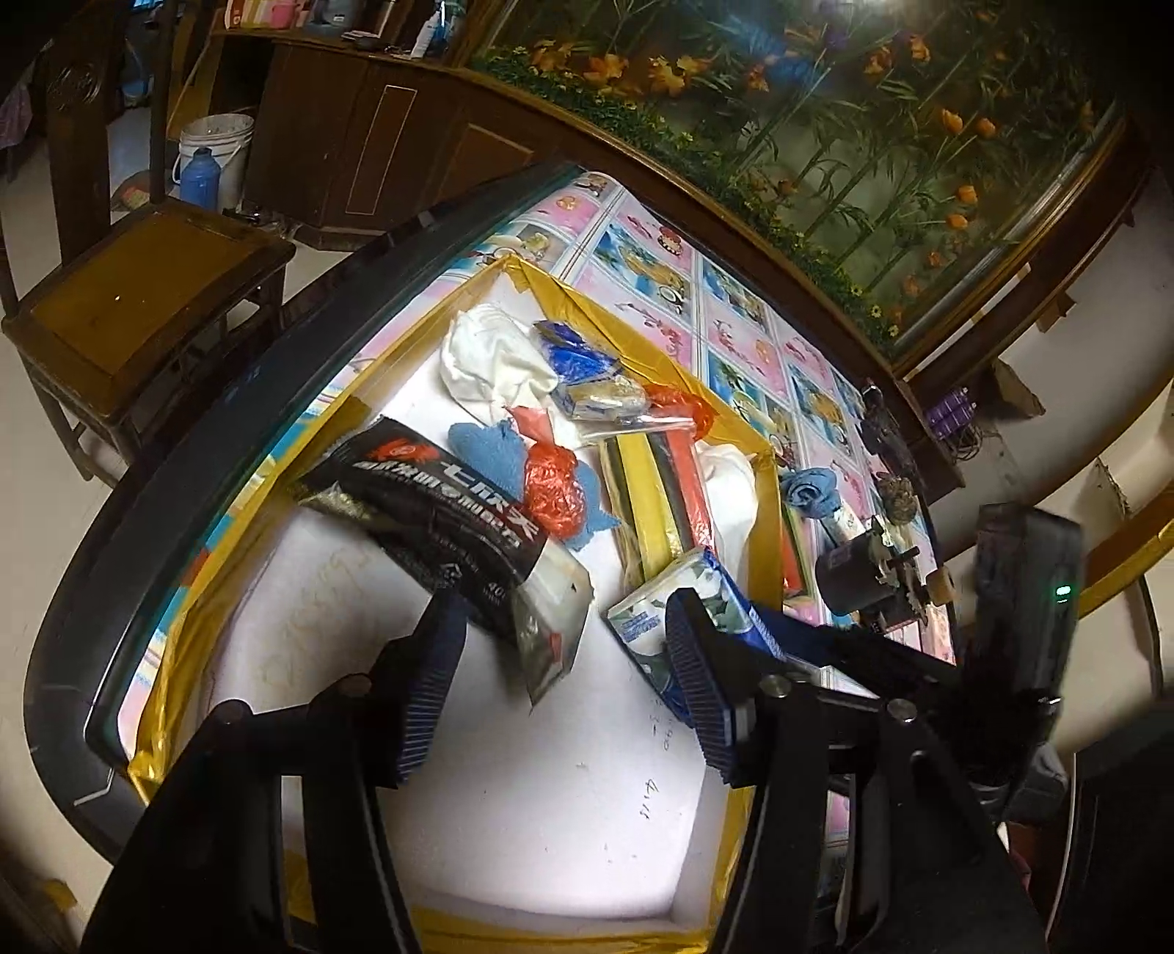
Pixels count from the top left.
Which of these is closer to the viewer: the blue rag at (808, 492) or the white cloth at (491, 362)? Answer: The white cloth.
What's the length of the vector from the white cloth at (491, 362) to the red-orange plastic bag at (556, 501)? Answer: Around 7.5 cm.
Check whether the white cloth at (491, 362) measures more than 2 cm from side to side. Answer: Yep.
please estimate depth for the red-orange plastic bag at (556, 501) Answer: Around 18.5 cm.
